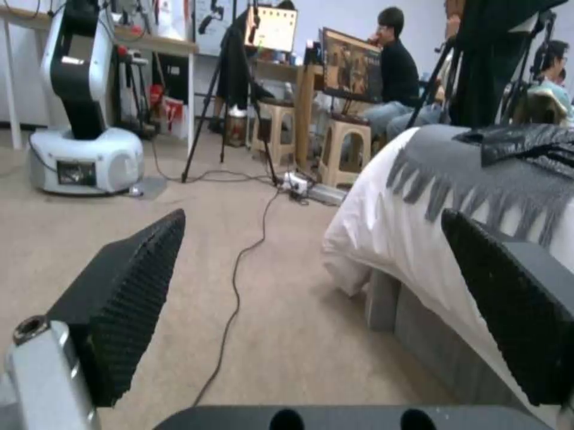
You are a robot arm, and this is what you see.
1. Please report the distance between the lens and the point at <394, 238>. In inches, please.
Looks like 32.5 inches.
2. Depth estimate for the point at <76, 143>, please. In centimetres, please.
It's about 154.4 centimetres away.
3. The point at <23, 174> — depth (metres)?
Approximately 1.715 metres.
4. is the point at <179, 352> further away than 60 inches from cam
No.
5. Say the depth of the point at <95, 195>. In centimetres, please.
It's about 161.9 centimetres away.
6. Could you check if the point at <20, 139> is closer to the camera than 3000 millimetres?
Yes.
